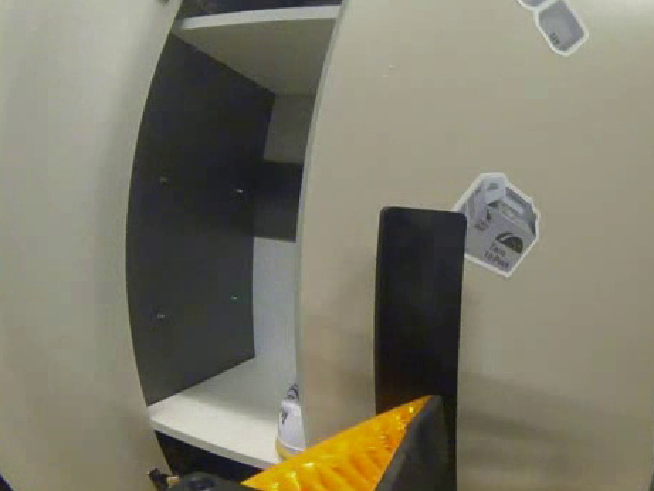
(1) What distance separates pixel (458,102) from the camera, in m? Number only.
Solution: 0.231
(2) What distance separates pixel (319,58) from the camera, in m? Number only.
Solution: 0.466
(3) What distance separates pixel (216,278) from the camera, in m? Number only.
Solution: 0.582
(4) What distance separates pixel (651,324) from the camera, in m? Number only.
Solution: 0.237
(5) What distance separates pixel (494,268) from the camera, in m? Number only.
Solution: 0.242
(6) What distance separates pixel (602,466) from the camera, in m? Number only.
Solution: 0.249
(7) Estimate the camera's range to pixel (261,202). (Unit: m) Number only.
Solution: 0.648
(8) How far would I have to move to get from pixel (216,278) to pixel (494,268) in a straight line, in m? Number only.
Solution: 0.419
